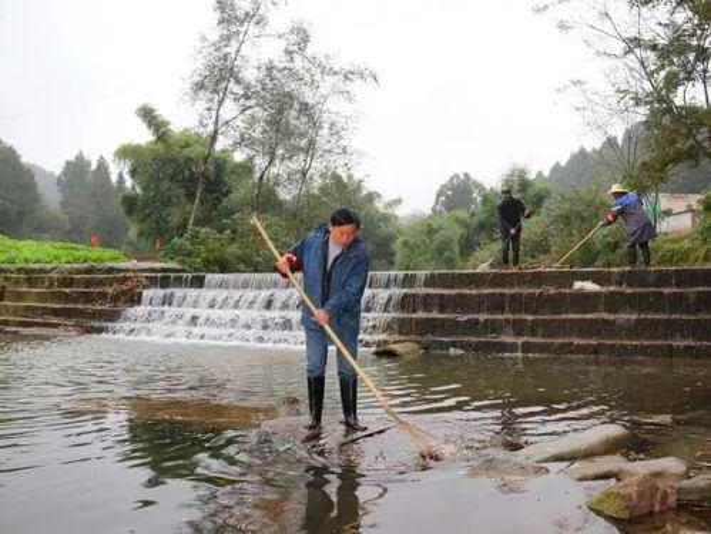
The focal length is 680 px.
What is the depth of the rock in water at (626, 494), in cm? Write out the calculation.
Endpoints: (587, 506), (676, 487)
Real size ≈ 38.6 cm
Apparent size = √((676 - 587)² + (506 - 487)²) = 91 px
Distance = focal length × real size / apparent size = 680 × 38.6 / 91 = 288.4 cm
